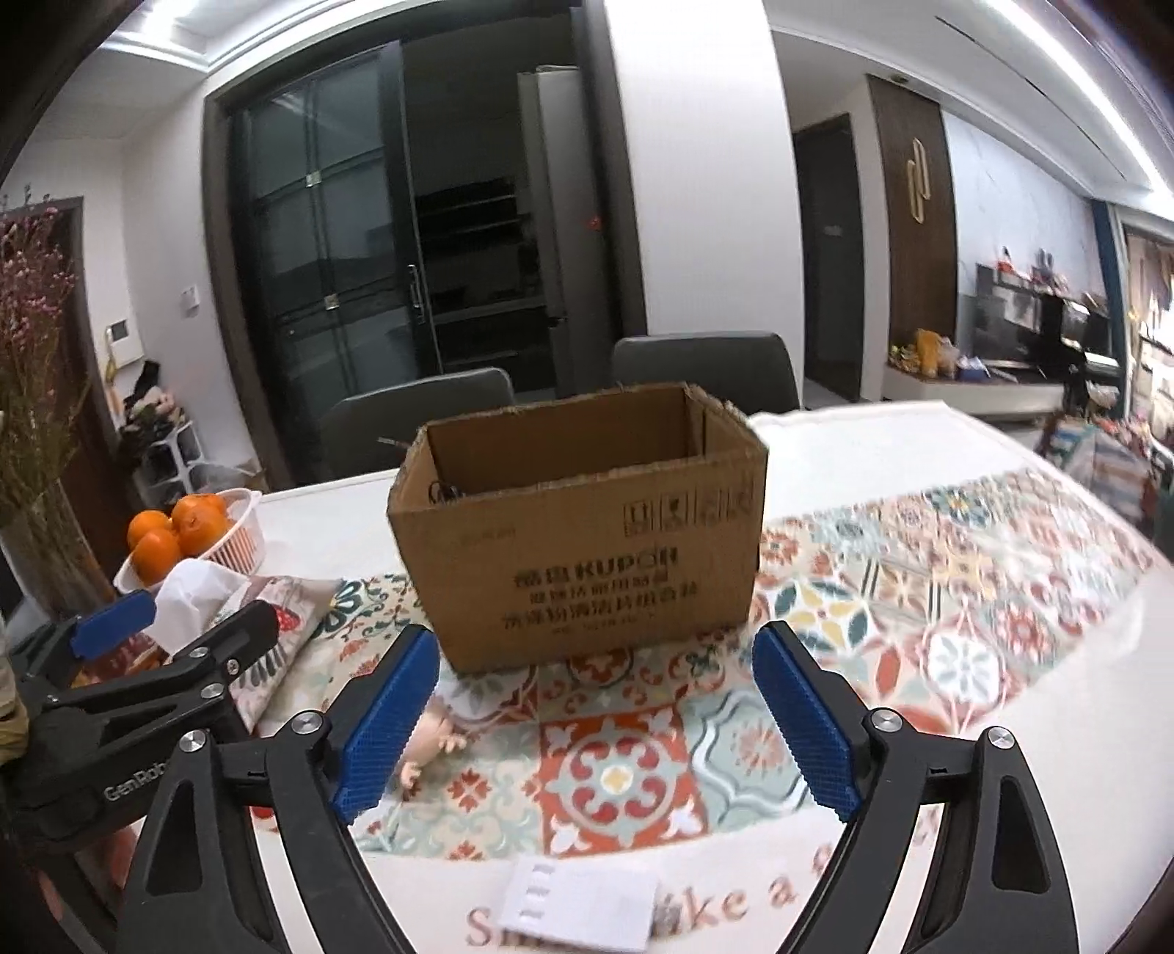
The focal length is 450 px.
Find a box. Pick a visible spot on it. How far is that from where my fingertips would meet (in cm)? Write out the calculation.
Where the fingertips would meet: pixel (597, 630), depth ≈ 12.9 cm
Box: pixel (601, 521), depth ≈ 25.8 cm
Ahead = object depth - fingertip depth = 25.8 - 12.9 = 12.9 cm
Right of the fingertips ≈ 0.3 cm
Down from the fingertips ≈ -2.7 cm
Total distance = √(ahead² + right² + down²) = √(12.9² + 0.3² + (-2.7)²) = 13.2 cm
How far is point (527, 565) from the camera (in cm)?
26.7
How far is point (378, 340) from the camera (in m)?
1.421
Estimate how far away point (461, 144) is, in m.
1.325
